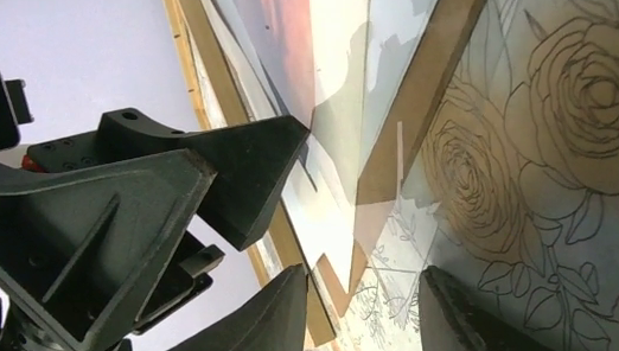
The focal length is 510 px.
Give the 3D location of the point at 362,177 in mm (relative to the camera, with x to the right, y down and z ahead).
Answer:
(18, 1, 174)

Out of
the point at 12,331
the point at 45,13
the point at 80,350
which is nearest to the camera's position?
the point at 80,350

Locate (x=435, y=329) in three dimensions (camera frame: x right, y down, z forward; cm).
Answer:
(2.7, 3.3, 10.5)

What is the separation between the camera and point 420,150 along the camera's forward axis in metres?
0.128

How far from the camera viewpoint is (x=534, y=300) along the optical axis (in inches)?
3.89

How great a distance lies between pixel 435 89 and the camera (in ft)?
0.353

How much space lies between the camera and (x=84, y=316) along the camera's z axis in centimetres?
19.0

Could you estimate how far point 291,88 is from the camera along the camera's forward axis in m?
0.223

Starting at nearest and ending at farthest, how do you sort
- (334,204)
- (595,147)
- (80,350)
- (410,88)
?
(595,147), (410,88), (80,350), (334,204)

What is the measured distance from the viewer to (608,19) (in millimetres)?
63

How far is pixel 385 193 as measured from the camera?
0.524 ft

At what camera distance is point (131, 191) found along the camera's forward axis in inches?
6.89

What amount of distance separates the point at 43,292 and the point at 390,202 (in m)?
0.128

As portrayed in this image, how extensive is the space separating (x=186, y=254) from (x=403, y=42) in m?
0.172

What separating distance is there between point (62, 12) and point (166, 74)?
0.174 meters

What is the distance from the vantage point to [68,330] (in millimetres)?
183

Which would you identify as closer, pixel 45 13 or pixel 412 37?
pixel 412 37

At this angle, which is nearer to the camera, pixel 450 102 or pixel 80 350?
pixel 450 102

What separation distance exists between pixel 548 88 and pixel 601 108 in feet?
0.035

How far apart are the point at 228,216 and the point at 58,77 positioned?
0.704 m

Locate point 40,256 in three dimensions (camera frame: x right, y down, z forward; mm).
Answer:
(-99, 31, 199)

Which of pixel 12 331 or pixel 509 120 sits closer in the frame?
pixel 509 120

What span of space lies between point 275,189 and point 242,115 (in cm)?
16.5
